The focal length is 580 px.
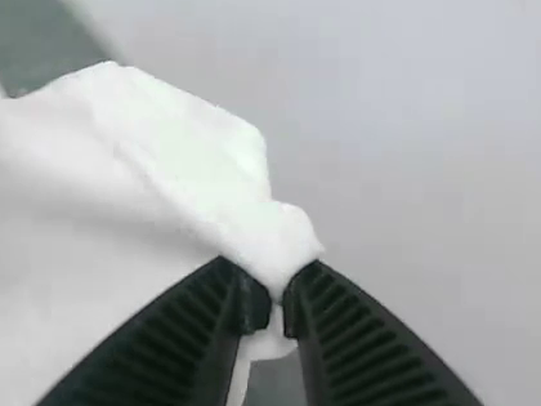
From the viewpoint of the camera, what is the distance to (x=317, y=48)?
424 mm

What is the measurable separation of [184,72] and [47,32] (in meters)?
0.11

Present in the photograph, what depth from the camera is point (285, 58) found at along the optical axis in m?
0.44

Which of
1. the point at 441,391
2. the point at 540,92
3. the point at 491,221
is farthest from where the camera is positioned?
the point at 491,221

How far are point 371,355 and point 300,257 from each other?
0.125 feet

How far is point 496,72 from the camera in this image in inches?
14.59

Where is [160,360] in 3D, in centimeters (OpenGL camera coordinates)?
(-1.7, -2.5, -9.6)

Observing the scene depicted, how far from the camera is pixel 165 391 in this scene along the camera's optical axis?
0.09 metres

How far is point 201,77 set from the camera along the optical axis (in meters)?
0.49

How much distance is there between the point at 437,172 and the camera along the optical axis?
0.42 meters

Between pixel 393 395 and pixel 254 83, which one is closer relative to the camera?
pixel 393 395

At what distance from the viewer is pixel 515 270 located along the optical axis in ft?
1.43

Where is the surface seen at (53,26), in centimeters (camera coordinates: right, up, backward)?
(-17.2, 14.0, -46.7)

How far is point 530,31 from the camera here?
1.143 ft

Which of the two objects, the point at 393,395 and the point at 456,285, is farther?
the point at 456,285

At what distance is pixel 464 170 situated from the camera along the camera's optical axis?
0.41m

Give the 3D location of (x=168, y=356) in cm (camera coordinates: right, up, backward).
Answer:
(-1.7, -2.5, -9.9)

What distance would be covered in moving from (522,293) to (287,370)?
0.19m

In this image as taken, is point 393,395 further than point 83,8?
No

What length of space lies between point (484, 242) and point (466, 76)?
132mm

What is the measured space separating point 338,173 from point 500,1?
0.595ft

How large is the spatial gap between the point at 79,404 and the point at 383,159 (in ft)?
1.25

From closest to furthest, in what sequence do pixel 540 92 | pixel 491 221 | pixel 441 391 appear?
pixel 441 391 → pixel 540 92 → pixel 491 221
